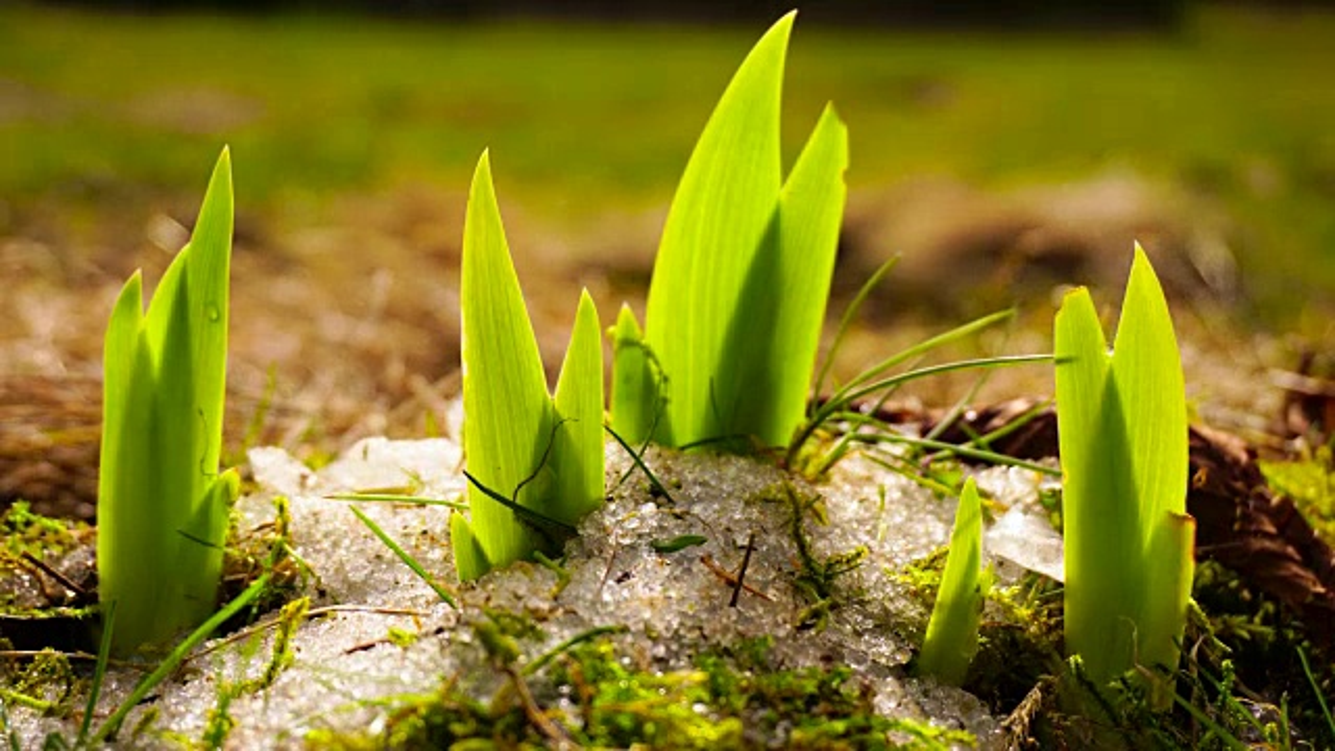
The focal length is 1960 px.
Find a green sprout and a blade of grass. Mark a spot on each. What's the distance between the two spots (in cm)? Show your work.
Green sprout: at (165, 439), depth ≈ 39.6 cm
Blade of grass: at (960, 451), depth ≈ 41.3 cm
Gap across the image ≈ 16.3 cm
Depth gap = 41.3 - 39.6 = 1.7 cm
Straight-line distance = √(gap across the image² + depth gap²) = √(16.3² + 1.7²) = 16.4 cm
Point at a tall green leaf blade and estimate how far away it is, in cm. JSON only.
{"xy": [1154, 462], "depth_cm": 37.1}
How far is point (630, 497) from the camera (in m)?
0.405
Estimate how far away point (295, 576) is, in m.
0.424
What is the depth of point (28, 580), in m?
0.434
